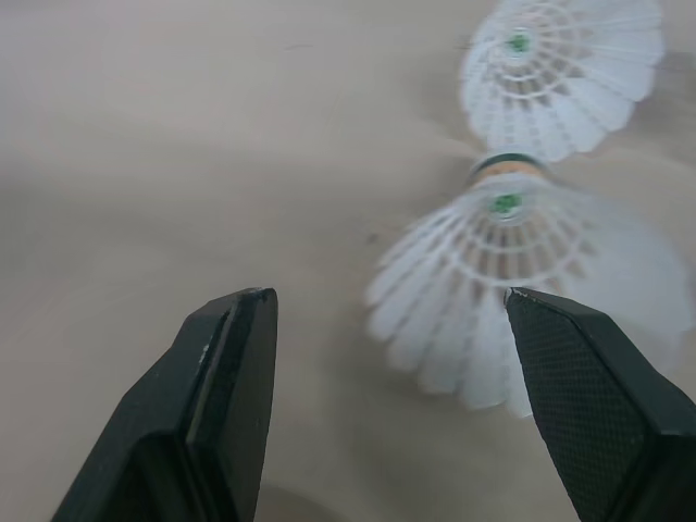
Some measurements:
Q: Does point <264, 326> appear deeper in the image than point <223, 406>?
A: Yep.
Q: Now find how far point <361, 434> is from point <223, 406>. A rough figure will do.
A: 50 mm.
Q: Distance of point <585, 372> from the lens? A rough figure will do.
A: 69 mm.
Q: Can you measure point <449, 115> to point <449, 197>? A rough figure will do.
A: 48 mm.
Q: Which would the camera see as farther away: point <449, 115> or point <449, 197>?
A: Point <449, 115>.
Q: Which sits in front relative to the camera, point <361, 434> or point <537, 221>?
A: Point <361, 434>.
